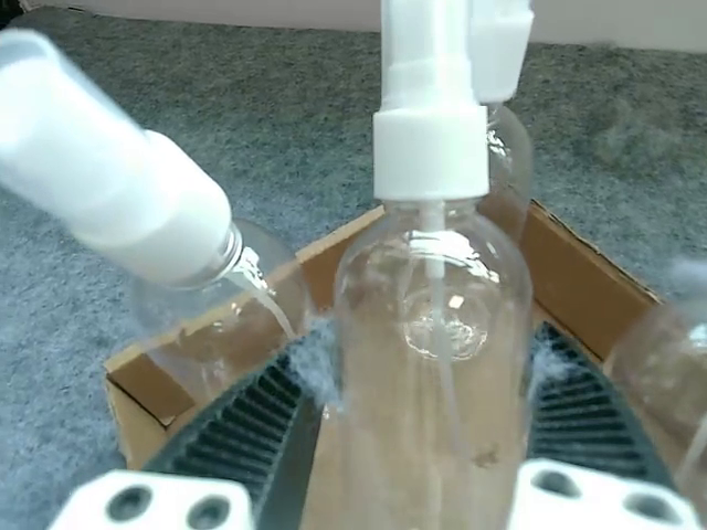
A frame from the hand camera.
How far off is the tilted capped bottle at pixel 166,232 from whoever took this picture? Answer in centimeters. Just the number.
8.4
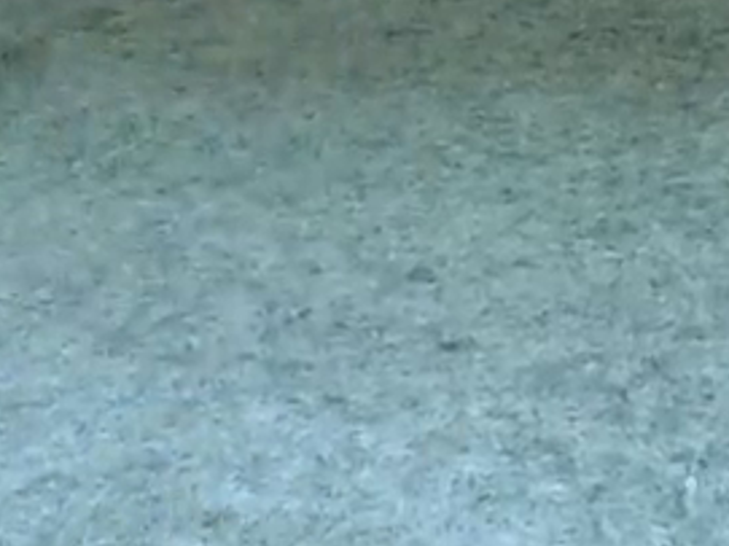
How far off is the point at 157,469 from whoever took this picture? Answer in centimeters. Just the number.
26.4
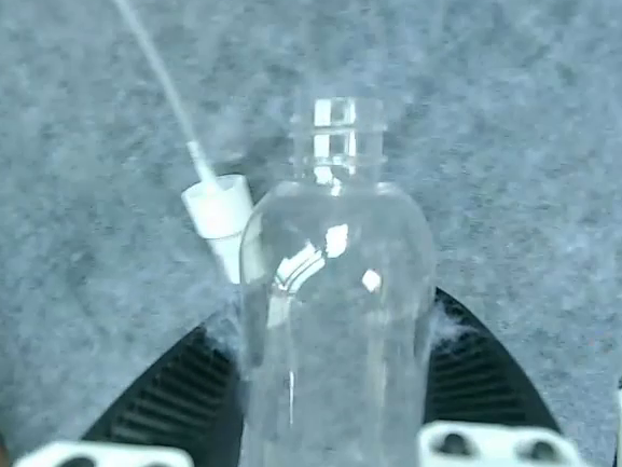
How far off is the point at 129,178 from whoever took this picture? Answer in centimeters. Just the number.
18.6
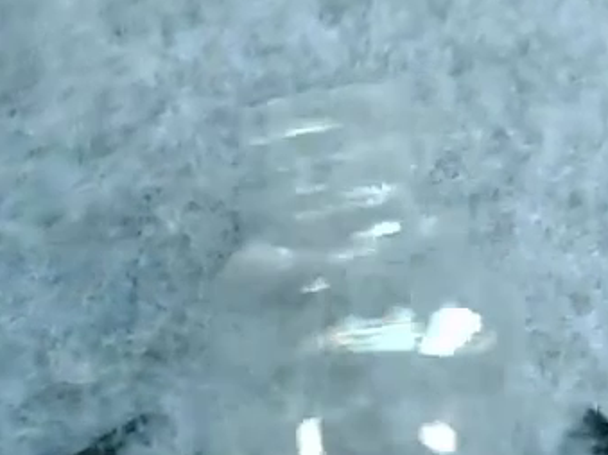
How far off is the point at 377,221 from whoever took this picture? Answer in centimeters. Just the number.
11.3
